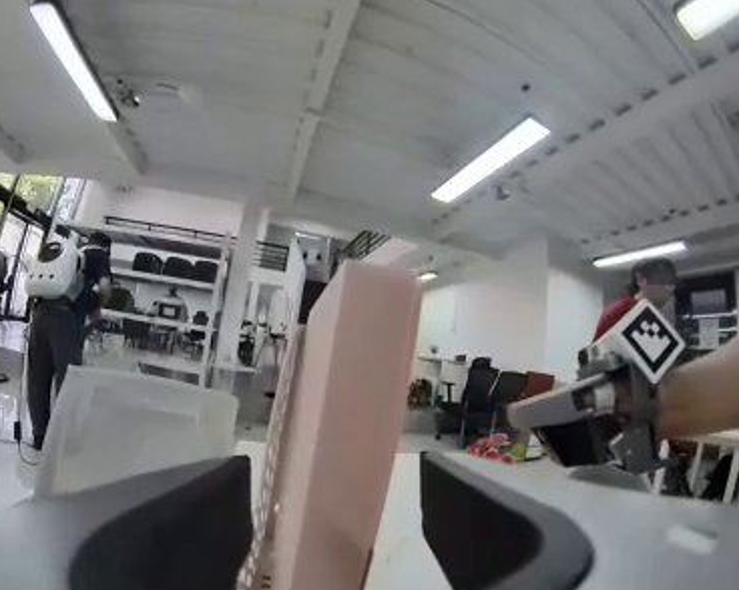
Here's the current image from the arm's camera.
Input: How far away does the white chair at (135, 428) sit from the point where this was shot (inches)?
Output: Around 20.1 in.
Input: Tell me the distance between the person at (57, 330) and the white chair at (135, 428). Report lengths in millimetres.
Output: Around 1625 mm.
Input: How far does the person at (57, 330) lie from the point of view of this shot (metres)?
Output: Around 1.302 m.
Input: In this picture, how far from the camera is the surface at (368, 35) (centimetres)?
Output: Around 156.7 cm.
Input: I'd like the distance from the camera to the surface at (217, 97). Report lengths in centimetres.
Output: Around 208.2 cm.
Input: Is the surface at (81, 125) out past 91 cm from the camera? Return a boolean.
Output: True
